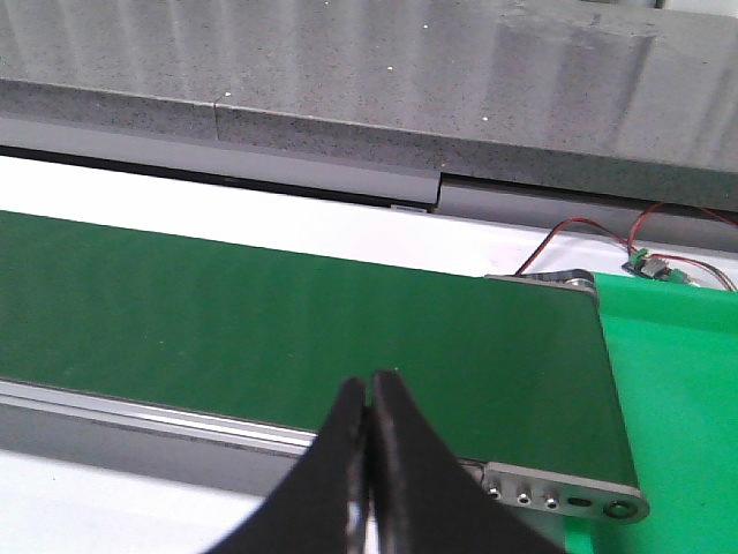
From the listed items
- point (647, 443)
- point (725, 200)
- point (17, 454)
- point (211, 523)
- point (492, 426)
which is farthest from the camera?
point (725, 200)

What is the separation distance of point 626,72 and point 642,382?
0.44 m

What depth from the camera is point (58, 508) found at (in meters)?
0.33

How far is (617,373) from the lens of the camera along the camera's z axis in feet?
1.41

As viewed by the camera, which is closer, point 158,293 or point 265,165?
point 158,293

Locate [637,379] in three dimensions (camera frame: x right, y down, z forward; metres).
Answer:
(0.202, 0.086, 0.425)

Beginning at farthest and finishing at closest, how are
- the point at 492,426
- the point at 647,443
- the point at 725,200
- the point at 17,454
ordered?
the point at 725,200 → the point at 647,443 → the point at 17,454 → the point at 492,426

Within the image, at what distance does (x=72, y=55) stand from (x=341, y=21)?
0.35 m

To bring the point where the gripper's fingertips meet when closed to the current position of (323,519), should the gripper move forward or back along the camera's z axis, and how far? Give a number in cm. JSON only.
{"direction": "back", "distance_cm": 5.0}

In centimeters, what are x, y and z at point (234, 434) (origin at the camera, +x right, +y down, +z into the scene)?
(-7.0, 9.2, 30.6)

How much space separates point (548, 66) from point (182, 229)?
18.74 inches

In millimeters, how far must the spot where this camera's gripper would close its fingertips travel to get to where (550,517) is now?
229

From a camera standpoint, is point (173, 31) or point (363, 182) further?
point (173, 31)

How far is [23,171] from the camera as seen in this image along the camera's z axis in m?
0.61

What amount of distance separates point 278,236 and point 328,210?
6.7 centimetres

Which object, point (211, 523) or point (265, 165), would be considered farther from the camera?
point (265, 165)

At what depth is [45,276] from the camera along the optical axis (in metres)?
0.38

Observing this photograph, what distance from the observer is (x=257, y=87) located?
0.59m

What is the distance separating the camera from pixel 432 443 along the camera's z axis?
0.09 m

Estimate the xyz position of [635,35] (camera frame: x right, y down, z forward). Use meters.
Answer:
(0.394, -0.332, 0.834)

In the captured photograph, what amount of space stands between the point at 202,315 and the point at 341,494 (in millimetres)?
305

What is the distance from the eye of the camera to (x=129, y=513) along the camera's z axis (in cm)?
32.9

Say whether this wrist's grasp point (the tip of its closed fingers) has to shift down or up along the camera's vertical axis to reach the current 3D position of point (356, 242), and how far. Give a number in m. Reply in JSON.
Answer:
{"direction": "up", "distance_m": 0.052}

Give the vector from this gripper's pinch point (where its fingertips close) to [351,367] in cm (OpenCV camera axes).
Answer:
(-1.1, 2.9, 21.8)

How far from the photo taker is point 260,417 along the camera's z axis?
30.4 centimetres

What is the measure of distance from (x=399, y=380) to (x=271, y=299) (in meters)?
0.28

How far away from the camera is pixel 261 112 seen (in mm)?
546
